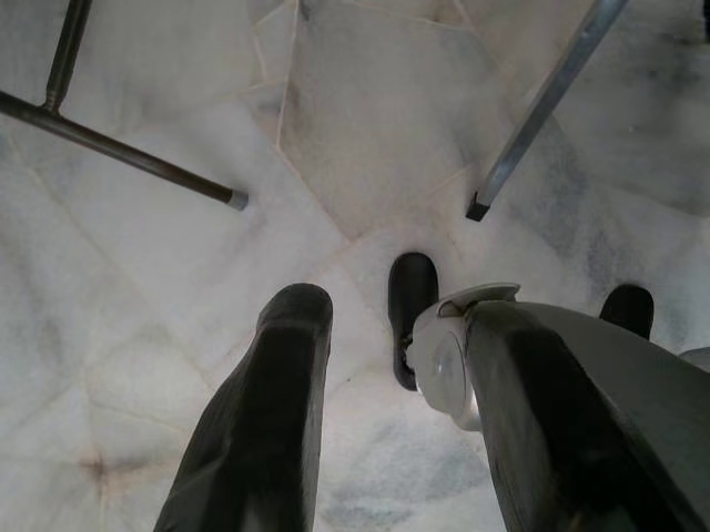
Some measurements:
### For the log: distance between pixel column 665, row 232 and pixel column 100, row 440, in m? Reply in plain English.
The distance separating pixel column 665, row 232 and pixel column 100, row 440 is roughly 0.888 m.

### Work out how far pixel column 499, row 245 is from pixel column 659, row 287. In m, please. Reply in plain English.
The 3D distance between pixel column 499, row 245 and pixel column 659, row 287 comes to 0.244 m.

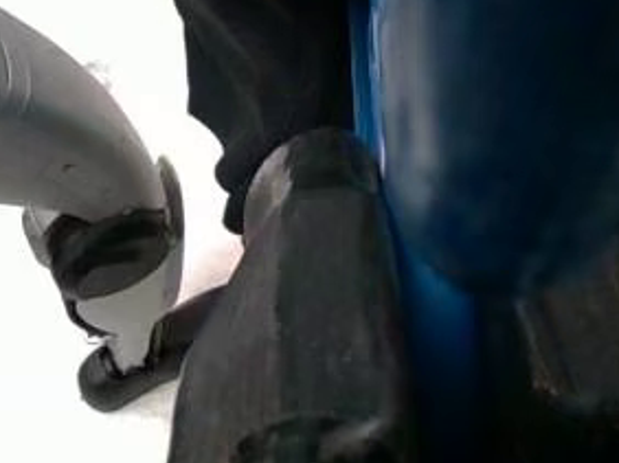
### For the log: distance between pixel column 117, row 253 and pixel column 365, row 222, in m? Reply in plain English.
The distance separating pixel column 117, row 253 and pixel column 365, row 222 is roughly 0.500 m.

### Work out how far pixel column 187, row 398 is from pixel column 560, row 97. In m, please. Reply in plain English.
The 3D distance between pixel column 187, row 398 and pixel column 560, row 97 comes to 0.043 m.

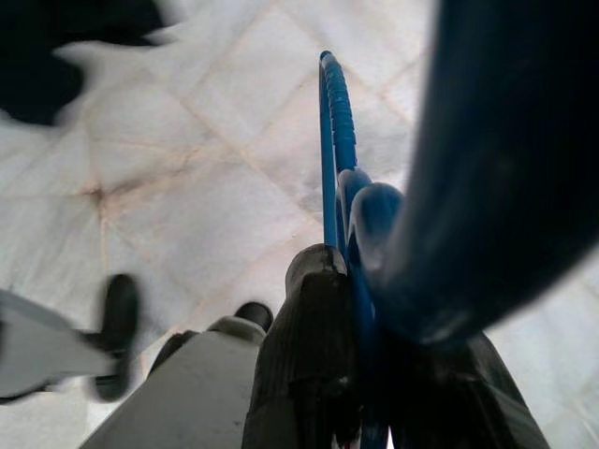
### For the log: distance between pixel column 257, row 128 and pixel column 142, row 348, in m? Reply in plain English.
The distance separating pixel column 257, row 128 and pixel column 142, row 348 is roughly 0.435 m.

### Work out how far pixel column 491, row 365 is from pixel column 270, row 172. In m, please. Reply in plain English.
The 3D distance between pixel column 491, row 365 and pixel column 270, row 172 comes to 0.626 m.

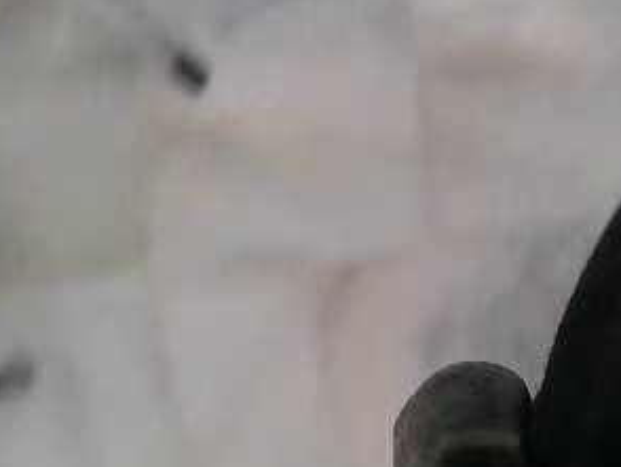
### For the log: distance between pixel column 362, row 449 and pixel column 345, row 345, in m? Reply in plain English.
The distance separating pixel column 362, row 449 and pixel column 345, row 345 is roughly 0.092 m.

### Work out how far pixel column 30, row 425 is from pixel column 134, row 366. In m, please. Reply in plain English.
The 3D distance between pixel column 30, row 425 and pixel column 134, row 366 comes to 0.121 m.

